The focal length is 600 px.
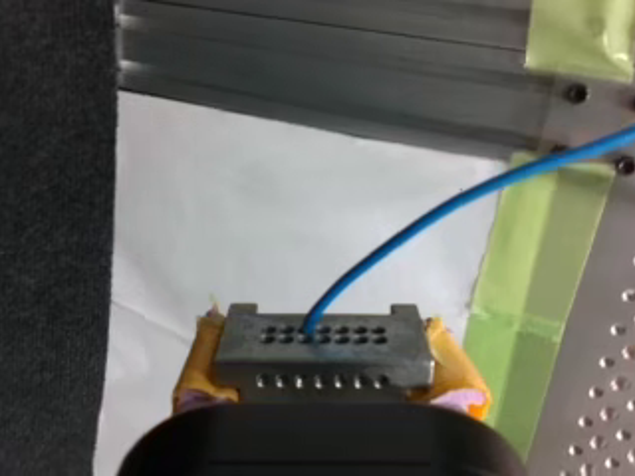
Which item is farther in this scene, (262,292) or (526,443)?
(262,292)

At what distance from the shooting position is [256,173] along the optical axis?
15.42 inches

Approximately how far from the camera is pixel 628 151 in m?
0.291

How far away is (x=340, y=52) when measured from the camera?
1.142ft

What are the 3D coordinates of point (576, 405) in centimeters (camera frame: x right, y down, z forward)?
(14.6, 9.4, 33.6)

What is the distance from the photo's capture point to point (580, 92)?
0.294 meters

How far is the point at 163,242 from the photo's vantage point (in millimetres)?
448

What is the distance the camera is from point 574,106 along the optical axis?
0.972ft

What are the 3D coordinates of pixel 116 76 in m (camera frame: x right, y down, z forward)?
(-0.142, -0.114, 0.424)

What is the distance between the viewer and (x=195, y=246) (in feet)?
1.423

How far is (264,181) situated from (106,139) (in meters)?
0.135

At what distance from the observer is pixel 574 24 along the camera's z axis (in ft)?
0.929

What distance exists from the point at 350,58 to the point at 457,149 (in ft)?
0.267

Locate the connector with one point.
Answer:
[324, 344]

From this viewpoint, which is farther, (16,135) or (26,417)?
(26,417)

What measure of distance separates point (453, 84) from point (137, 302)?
29.9 centimetres

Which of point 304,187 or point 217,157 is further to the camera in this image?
point 217,157

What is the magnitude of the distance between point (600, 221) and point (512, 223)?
0.138 feet
